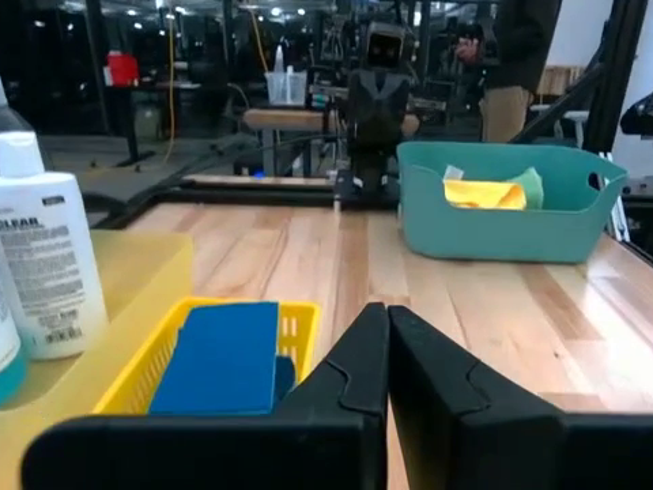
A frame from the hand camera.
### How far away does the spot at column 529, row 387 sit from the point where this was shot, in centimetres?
~34.2cm

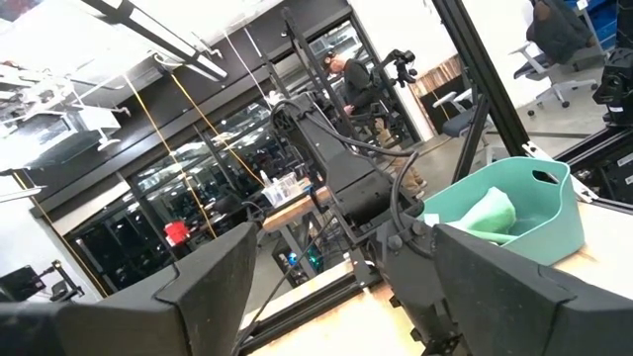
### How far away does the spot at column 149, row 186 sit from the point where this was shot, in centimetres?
~436.7cm

